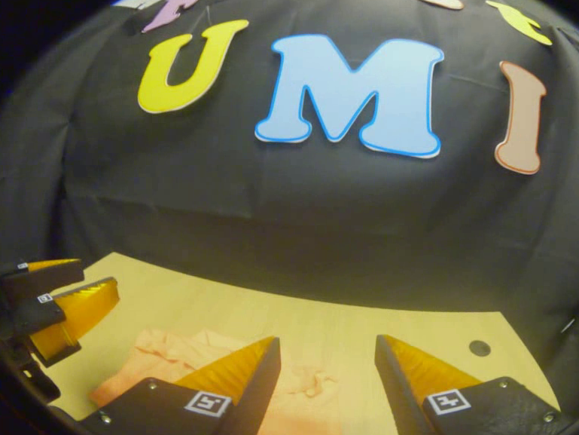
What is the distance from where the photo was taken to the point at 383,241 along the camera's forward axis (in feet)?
1.357

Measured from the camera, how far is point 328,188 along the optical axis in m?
0.415

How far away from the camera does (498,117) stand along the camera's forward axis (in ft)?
0.971

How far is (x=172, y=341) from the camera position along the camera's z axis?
0.321 metres

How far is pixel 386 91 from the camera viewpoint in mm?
352

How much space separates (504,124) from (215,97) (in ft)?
1.926

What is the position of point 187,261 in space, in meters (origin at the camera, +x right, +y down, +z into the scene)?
(-0.240, 0.108, 0.514)

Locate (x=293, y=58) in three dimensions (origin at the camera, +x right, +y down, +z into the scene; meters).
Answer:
(-0.010, -0.359, 0.379)

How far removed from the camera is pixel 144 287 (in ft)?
1.493

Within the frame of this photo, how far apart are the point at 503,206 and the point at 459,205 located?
0.110 m

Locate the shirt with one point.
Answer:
[296, 427]

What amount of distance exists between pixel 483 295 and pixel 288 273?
451 millimetres

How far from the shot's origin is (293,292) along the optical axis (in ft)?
1.562

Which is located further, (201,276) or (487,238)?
(201,276)

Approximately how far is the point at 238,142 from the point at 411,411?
0.477 metres

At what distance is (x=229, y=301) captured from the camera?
45.2 centimetres

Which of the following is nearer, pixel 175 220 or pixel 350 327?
pixel 350 327
